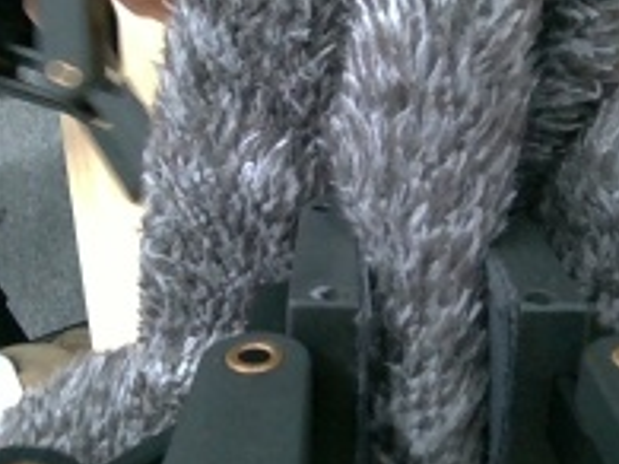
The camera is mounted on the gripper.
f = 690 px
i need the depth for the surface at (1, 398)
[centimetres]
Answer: Around 36.1 cm.
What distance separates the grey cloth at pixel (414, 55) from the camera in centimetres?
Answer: Around 7.5 cm.
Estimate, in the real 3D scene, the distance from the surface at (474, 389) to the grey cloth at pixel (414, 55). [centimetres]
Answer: Around 4.0 cm.
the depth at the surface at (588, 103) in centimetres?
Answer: Around 8.9 cm.
